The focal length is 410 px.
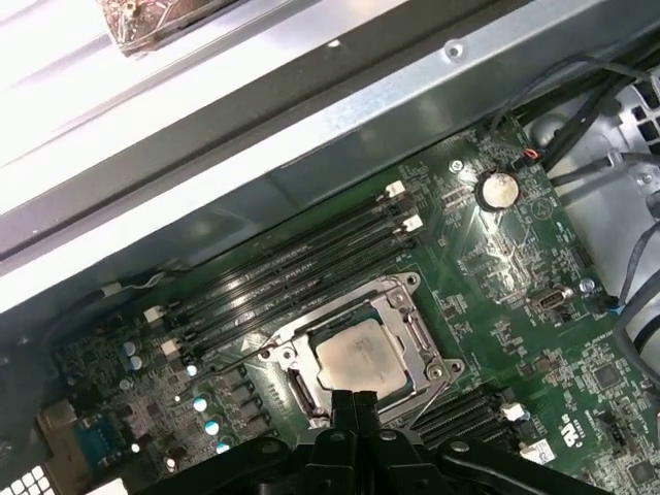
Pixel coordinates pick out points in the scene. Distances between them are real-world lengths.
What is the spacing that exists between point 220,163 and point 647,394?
269 millimetres

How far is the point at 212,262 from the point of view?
23.6 centimetres

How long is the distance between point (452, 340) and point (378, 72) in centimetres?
18.2

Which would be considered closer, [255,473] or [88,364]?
[255,473]

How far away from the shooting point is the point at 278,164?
3.44 inches

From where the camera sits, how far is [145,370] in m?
0.238

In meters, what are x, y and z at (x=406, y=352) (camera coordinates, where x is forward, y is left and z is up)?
(0.227, -0.044, -0.055)

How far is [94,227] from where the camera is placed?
0.286 ft

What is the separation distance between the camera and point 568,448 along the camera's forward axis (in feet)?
0.761

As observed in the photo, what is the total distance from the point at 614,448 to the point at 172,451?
0.254 metres

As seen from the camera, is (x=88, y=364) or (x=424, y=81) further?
(x=88, y=364)

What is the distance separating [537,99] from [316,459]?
242 mm

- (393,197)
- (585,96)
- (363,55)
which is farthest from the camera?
(585,96)

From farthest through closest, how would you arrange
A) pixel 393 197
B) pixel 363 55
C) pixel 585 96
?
pixel 585 96, pixel 393 197, pixel 363 55

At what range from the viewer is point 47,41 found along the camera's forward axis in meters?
0.265

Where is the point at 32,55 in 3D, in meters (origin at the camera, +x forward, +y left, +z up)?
(0.265, 0.193, 0.129)

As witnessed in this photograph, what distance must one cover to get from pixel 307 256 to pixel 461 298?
91 mm

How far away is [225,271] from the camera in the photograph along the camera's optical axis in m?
0.236

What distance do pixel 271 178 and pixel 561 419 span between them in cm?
21.6

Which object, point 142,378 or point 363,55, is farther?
point 142,378

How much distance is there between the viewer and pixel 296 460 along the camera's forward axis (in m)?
0.110

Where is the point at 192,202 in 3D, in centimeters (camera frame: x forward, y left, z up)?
(8.7, 2.9, 1.1)

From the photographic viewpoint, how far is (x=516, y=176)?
0.763 ft
